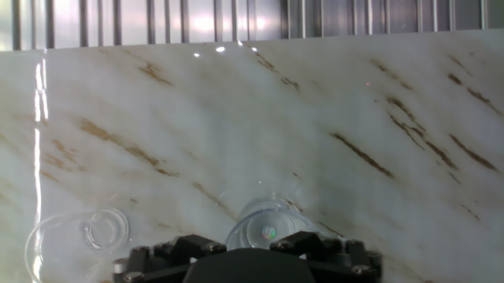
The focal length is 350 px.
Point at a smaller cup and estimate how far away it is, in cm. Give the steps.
Location: (100, 229)
Opposite edges: (24, 252), (127, 242)
Size in the image = sqrt((127 - 24)**2 + (252 - 242)**2) = 103 px
Real size ~ 12.2 cm
Depth = focal length * real size / size in the image = 350 * 12.2 / 103 = 41.5 cm
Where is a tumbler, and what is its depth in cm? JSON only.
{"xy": [268, 224], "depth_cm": 41.2}
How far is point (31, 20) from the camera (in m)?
0.425
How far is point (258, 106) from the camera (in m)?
0.426
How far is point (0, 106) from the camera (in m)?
0.422
